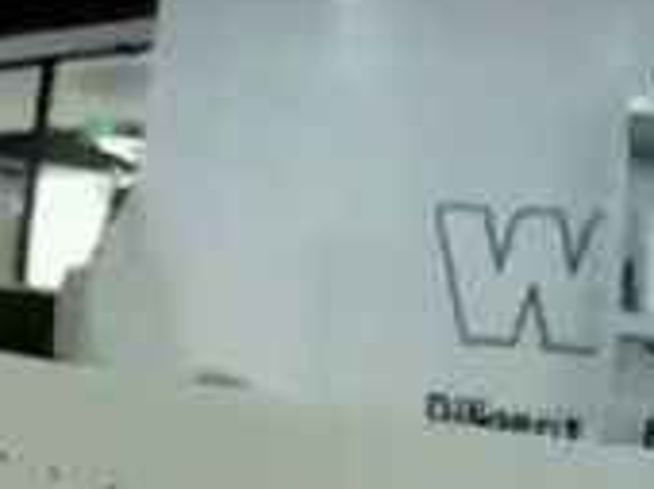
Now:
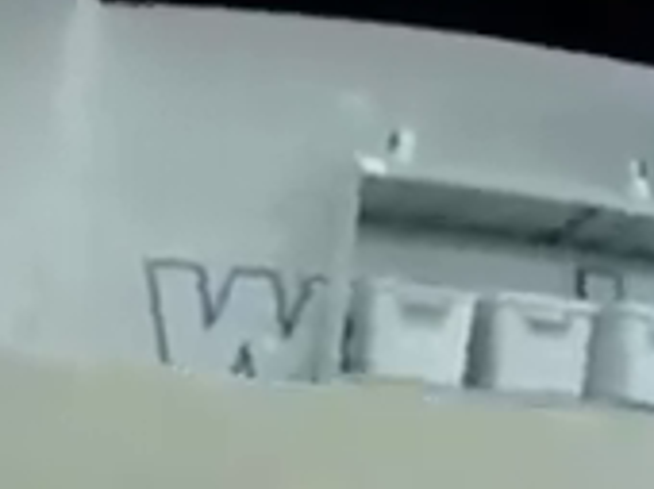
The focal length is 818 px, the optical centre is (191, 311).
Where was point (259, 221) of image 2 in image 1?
[539, 161]
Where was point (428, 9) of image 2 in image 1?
out of view
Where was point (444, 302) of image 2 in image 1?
out of view
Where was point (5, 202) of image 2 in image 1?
[293, 159]
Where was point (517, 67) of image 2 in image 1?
out of view
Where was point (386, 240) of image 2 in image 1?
out of view
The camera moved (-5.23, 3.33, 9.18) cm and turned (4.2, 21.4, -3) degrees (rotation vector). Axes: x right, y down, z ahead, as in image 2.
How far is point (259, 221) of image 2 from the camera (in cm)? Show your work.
Match in image 1: (539, 161)
Lens distortion: too large to triangulate
Depth ≈ 270.9 cm
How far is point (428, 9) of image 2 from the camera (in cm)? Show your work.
Match in image 1: out of view, so can't triangulate
Depth ≈ 267.3 cm
